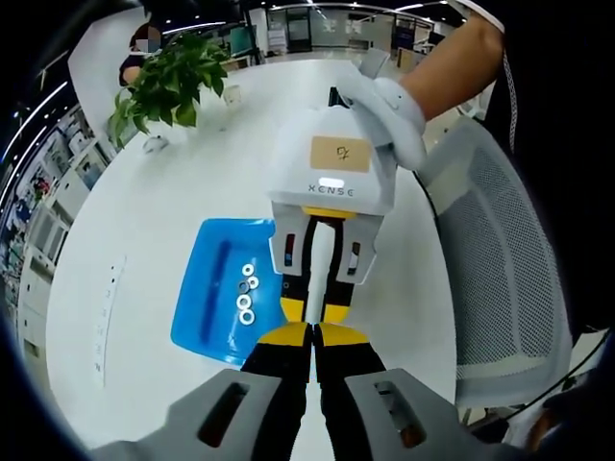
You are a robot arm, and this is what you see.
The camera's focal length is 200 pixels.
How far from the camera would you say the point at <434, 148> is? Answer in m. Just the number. 0.316
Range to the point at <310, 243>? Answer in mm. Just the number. 171
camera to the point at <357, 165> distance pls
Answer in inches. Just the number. 3.2
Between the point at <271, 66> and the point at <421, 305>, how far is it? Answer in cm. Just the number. 155.3
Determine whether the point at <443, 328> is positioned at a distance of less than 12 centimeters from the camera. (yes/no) no
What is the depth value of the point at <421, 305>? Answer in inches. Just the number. 8.8
